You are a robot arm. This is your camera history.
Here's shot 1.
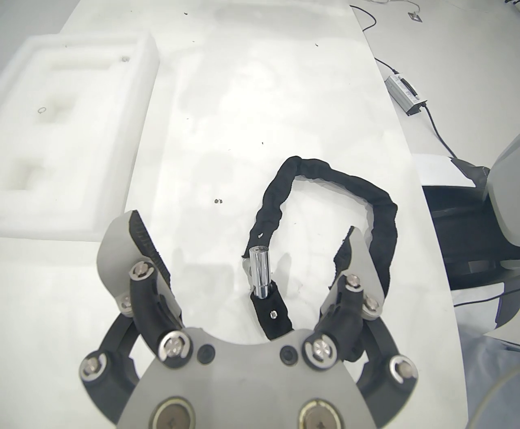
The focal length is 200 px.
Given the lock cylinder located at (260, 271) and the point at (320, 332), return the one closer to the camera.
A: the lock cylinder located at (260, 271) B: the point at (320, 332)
B
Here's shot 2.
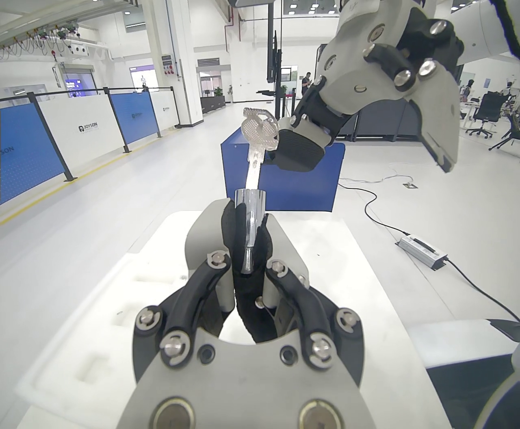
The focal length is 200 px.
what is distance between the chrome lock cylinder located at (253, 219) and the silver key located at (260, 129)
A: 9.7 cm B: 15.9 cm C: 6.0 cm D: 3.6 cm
C
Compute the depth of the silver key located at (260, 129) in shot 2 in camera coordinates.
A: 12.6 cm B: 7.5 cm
A
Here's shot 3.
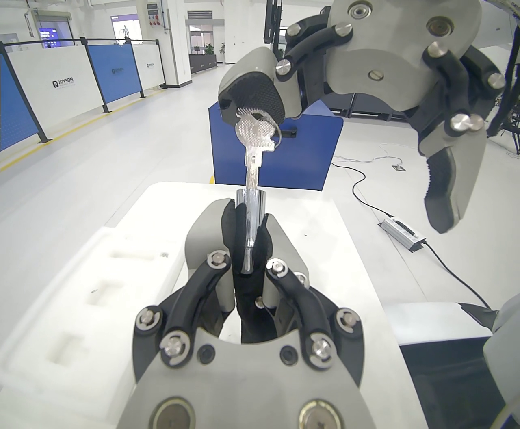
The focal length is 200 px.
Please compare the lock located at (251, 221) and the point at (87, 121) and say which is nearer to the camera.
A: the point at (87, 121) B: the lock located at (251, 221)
B
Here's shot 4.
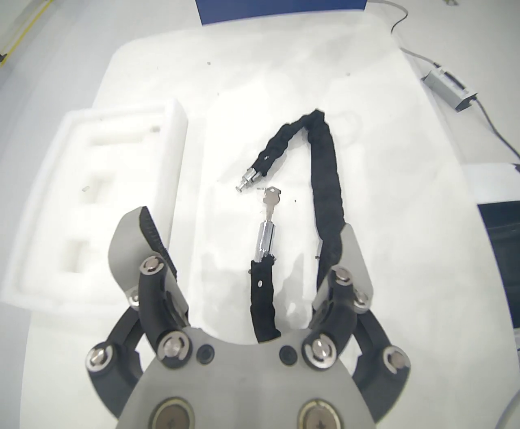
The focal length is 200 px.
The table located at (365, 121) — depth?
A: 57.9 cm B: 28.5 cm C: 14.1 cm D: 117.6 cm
B
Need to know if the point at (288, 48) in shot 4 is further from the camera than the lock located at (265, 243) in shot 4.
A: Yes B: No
A
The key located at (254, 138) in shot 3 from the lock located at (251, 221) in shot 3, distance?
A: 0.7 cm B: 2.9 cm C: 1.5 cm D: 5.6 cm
D
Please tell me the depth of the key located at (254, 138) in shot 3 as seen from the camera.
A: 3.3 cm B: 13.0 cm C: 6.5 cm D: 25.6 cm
B
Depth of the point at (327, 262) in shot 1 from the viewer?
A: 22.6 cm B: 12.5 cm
A
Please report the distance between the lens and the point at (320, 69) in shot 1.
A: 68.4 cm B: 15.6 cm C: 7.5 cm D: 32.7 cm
D
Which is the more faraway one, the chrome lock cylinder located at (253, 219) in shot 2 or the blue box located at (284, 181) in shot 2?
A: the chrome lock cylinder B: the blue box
B
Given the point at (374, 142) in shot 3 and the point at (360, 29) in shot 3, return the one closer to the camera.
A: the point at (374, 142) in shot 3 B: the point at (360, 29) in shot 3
B
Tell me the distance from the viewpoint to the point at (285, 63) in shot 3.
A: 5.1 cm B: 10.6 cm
B
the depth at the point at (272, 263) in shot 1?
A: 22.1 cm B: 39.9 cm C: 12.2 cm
A
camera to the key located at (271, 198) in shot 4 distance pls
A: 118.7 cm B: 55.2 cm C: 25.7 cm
C
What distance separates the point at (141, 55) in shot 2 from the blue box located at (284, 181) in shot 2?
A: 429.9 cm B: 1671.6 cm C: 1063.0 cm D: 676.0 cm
D
